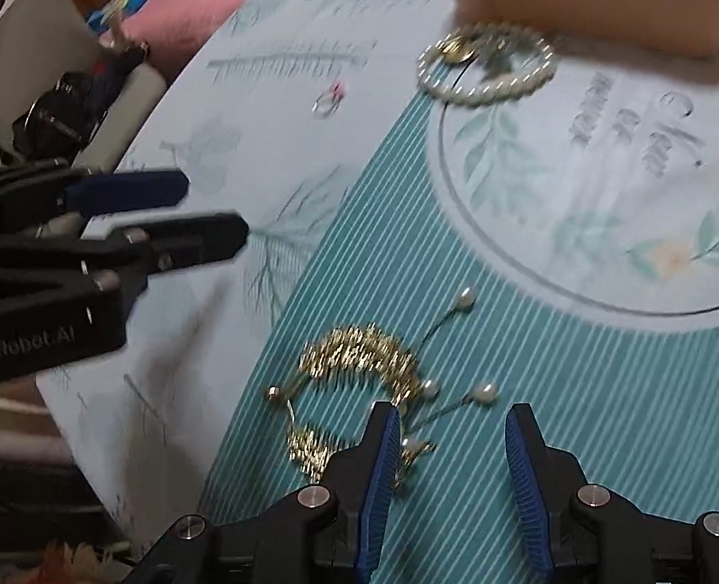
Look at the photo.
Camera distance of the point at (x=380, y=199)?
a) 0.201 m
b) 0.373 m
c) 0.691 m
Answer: a)
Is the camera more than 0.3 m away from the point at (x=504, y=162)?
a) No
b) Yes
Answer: a)
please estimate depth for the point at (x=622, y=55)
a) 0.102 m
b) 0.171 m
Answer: b)
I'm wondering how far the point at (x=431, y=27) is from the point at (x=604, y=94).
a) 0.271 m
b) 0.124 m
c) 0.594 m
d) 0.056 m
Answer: b)
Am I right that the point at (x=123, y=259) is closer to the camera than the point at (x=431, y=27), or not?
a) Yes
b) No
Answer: a)
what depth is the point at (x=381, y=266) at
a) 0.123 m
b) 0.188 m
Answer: b)
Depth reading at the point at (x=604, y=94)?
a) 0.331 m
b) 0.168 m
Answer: b)
